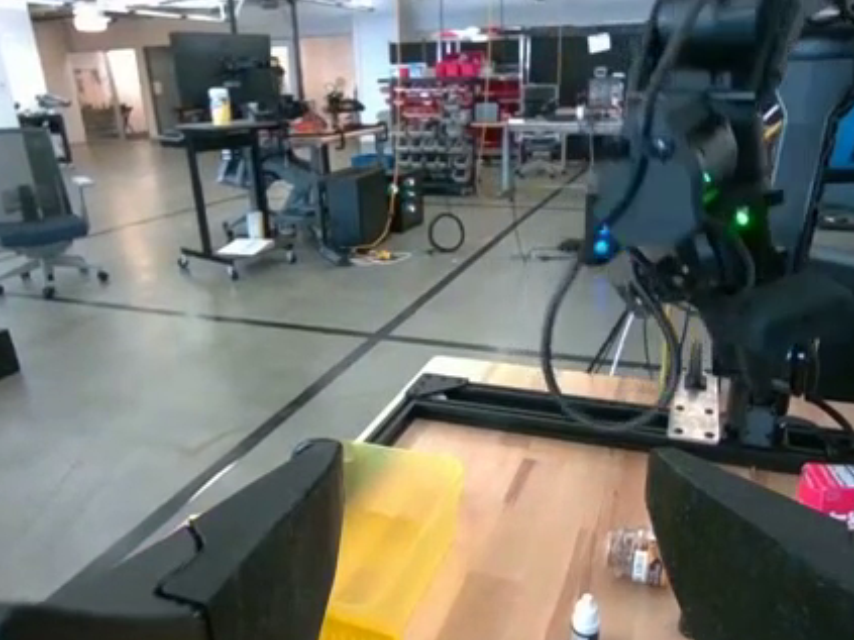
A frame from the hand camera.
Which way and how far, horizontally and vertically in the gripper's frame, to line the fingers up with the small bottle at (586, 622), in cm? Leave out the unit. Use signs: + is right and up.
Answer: 8.7, -25.7
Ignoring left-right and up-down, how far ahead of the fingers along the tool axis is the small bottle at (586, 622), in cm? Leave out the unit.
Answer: 25.0
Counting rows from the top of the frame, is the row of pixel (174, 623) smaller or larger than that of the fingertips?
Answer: larger
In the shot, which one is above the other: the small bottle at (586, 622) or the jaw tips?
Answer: the jaw tips
